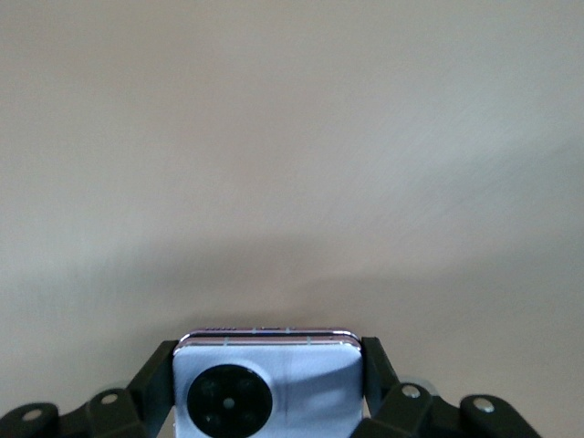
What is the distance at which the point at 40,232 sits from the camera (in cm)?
23.6

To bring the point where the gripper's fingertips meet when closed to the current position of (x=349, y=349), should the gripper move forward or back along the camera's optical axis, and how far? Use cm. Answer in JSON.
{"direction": "back", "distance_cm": 2.5}

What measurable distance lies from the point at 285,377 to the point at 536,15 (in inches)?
10.42

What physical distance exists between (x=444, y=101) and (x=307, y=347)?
180mm

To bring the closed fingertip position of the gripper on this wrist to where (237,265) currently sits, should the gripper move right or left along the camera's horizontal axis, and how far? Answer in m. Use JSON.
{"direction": "left", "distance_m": 0.026}

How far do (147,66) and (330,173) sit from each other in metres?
0.142

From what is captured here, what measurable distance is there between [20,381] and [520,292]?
33.7 cm

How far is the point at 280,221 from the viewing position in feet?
0.759

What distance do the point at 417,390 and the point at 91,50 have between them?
0.895ft

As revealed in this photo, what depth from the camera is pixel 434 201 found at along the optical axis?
8.97 inches

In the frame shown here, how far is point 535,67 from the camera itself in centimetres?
22.5

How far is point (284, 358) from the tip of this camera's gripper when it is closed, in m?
0.027

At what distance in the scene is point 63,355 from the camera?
23.6 cm

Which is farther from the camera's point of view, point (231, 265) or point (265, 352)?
point (231, 265)

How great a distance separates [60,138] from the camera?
0.774 ft

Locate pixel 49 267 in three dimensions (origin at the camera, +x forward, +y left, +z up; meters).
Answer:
(0.236, 0.165, -0.032)

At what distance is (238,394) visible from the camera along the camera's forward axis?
0.136 meters

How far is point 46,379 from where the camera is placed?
0.236 meters

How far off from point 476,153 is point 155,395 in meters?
0.223

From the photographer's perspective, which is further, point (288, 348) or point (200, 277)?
point (200, 277)

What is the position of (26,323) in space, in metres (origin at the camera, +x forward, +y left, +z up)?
(0.237, 0.182, -0.070)

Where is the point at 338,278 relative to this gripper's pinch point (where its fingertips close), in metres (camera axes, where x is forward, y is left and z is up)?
(0.066, -0.040, 0.022)

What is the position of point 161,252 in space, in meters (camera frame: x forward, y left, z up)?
(0.234, 0.088, -0.021)

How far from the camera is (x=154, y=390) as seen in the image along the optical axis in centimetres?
12.3

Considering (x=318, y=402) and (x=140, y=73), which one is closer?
(x=318, y=402)
